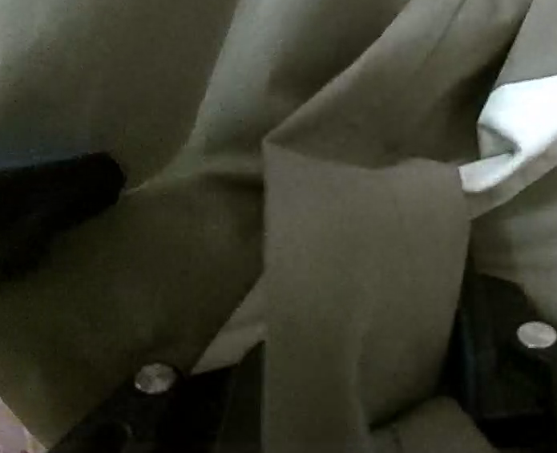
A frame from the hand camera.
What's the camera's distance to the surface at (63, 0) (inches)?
3.3in.

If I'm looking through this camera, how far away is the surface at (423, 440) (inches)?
3.0in.

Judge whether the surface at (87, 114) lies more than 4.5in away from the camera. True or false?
False.

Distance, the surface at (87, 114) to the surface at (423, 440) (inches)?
3.3in.

